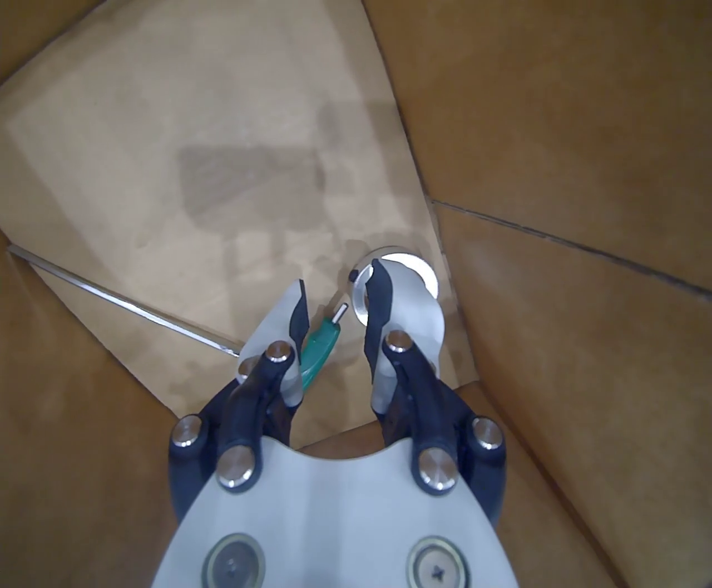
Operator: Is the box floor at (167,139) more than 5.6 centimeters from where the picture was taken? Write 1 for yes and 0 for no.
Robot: 1
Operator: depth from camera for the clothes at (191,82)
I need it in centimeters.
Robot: not in this picture
